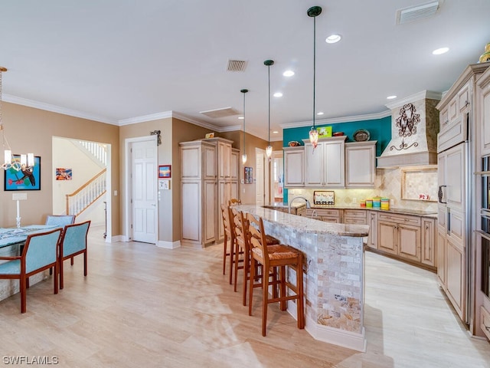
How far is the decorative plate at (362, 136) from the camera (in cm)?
546.1
